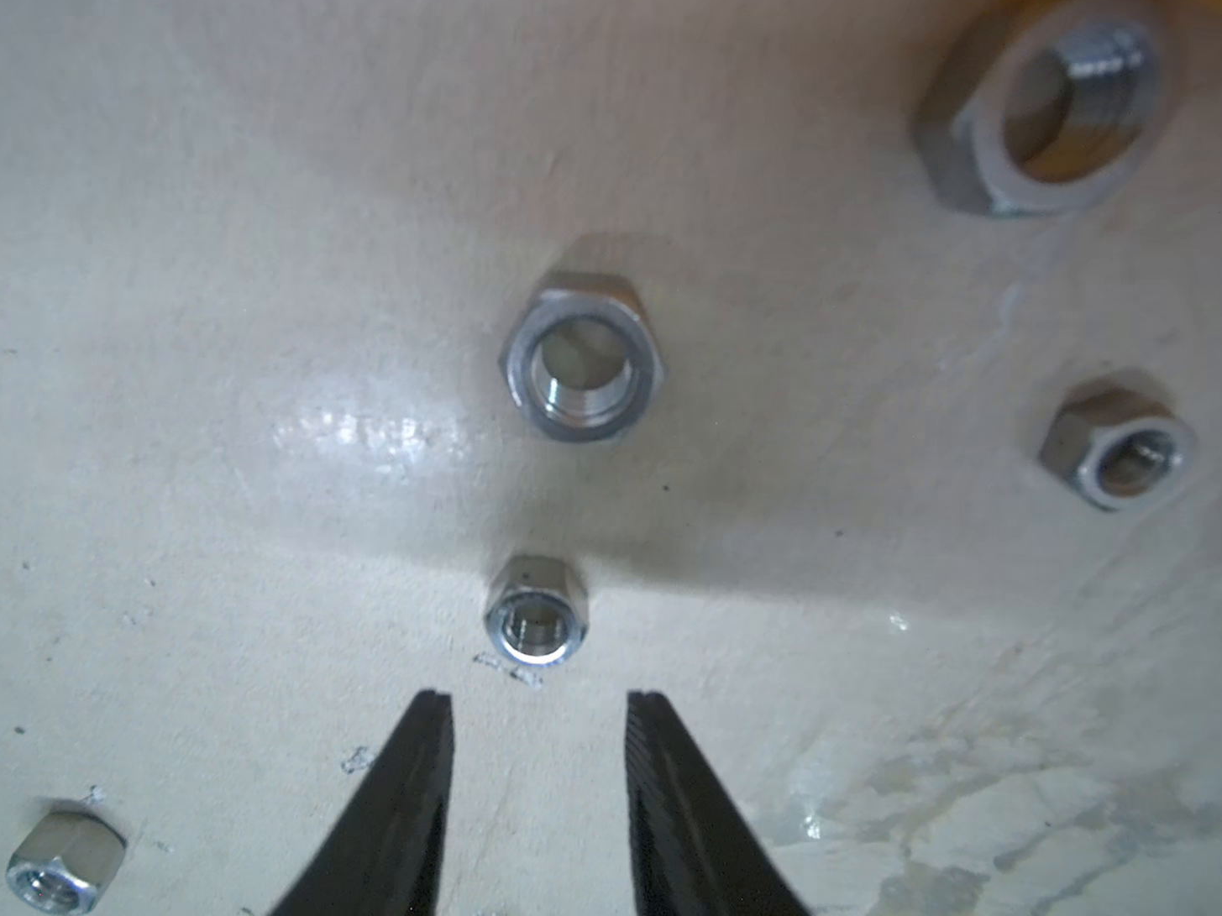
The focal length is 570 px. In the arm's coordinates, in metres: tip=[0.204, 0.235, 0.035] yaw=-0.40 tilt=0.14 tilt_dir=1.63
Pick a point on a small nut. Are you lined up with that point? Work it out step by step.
Small nut: pixel (536, 620)
Going straight down, the gripper lands at: (548, 646)
Error right in the image ≈ -0.002 m
Error up in the image ≈ 0.003 m
Image right, in the arm's axes = (cos(yaw), sin(yaw)) = (cos(-0.40), sin(-0.40)) = (0.921, -0.389)
Image up, in the arm's axes = (-sin(yaw), cos(yaw)) = (0.389, 0.921)
Move = error right × image right + error up × image up = -0.002 × (0.921, -0.389) + 0.003 × (0.389, 0.921) = (-0.001, 0.004) m
Goal = tip + move = (0.204, 0.235) + (-0.001, 0.004) = (0.203, 0.239) m
Distance to move = √((-0.001)² + 0.004²) = 0.004 m
Lined up (within 0.02 m)? 0.004 < 0.02, so yes
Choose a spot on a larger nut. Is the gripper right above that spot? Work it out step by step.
Larger nut: pixel (582, 365)
Going straight down, the gripper lands at: (548, 646)
Error right in the image ≈ 0.005 m
Error up in the image ≈ 0.052 m
Image right, in the arm's axes = (cos(yaw), sin(yaw)) = (cos(-0.40), sin(-0.40)) = (0.921, -0.389)
Image up, in the arm's axes = (-sin(yaw), cos(yaw)) = (0.389, 0.921)
Move = error right × image right + error up × image up = 0.005 × (0.921, -0.389) + 0.052 × (0.389, 0.921) = (0.025, 0.046) m
Goal = tip + move = (0.204, 0.235) + (0.025, 0.046) = (0.229, 0.281) m
Distance to move = √(0.025² + 0.046²) = 0.052 m
Lined up (within 0.02 m)? 0.052 ≥ 0.02, so no
